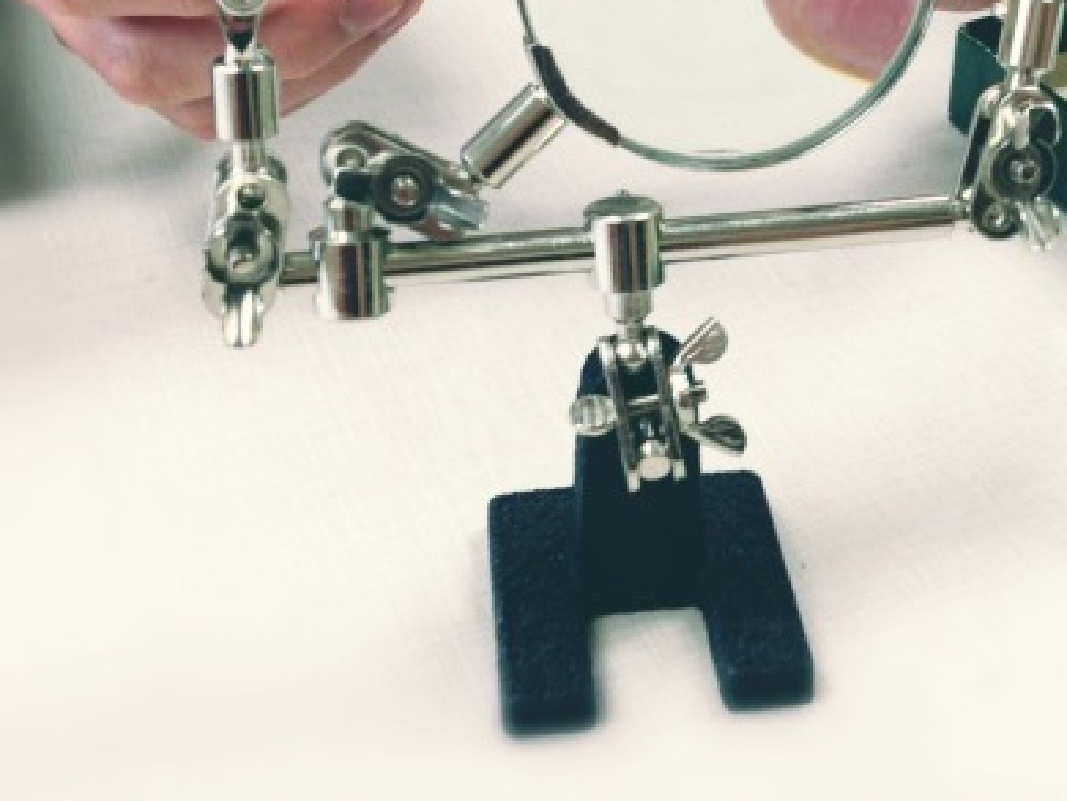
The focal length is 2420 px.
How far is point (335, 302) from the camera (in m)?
0.364
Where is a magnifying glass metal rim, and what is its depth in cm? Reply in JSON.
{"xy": [813, 135], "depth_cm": 35.6}
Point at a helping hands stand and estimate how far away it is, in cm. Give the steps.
Location: (625, 244)
Opposite edges: (231, 343), (1051, 129)
Size in the image = √((1051 − 231)² + (343 − 129)²) = 847 px
Physical size ≈ 13.3 cm
Depth = focal length × physical size ÷ size in the image = 2420 × 13.3 ÷ 847 = 38.0 cm
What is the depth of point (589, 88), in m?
0.349
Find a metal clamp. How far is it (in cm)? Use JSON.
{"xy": [239, 91], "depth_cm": 35.4}
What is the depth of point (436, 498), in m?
0.432
